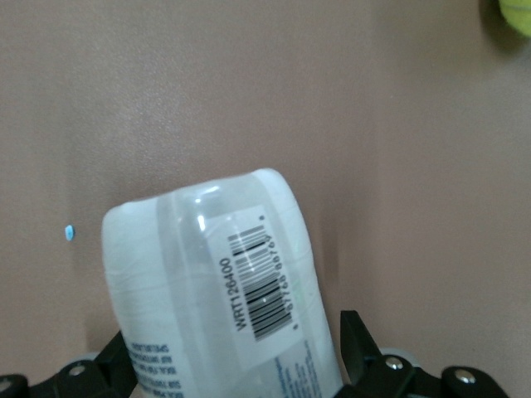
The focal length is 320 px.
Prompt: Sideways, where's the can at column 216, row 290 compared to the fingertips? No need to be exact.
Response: Close to 7mm to the left.

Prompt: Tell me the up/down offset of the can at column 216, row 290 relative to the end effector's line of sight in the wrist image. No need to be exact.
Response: Around 34mm up, I think.

